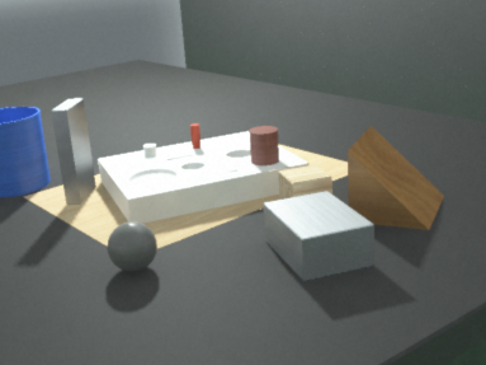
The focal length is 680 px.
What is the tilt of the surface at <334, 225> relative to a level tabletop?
about 2°
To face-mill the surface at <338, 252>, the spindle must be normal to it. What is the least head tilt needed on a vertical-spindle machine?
about 90°
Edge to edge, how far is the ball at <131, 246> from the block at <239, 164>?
about 0.07 metres
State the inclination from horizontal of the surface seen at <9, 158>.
about 89°
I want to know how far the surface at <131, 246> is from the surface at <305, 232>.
about 0.13 metres
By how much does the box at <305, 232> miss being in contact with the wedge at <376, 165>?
about 0.02 metres
